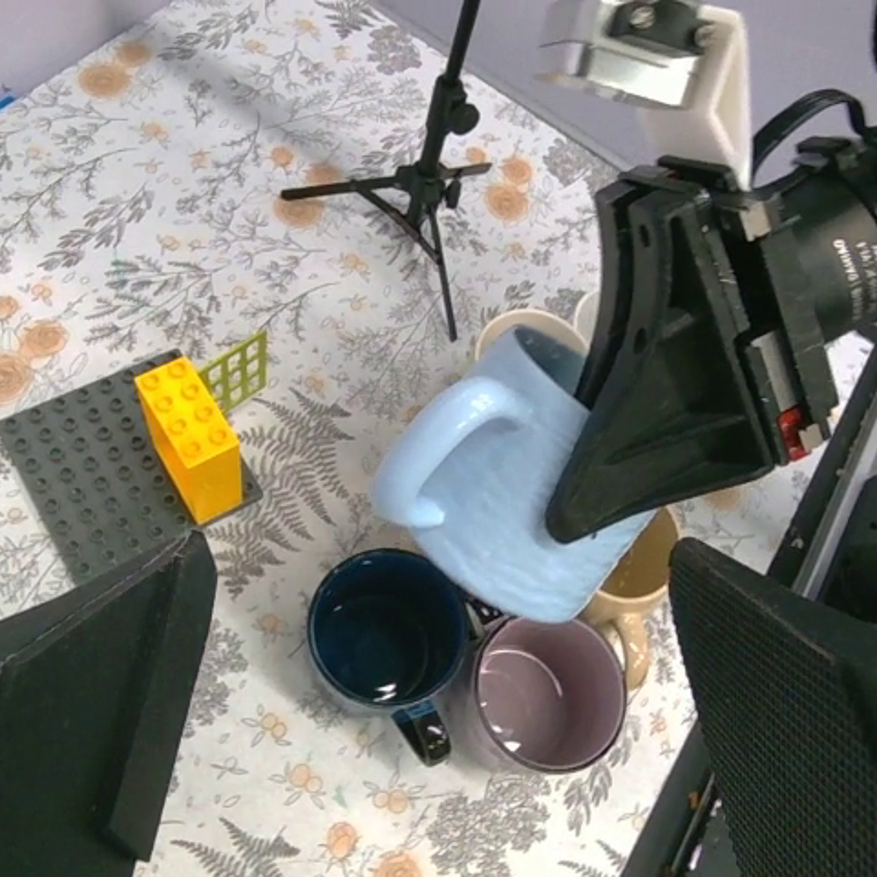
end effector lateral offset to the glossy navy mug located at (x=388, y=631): Left by 0.04 metres
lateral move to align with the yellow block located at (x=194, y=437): Left by 0.14 metres
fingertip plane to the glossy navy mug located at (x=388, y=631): 0.15 metres
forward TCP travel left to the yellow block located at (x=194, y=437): 0.20 metres
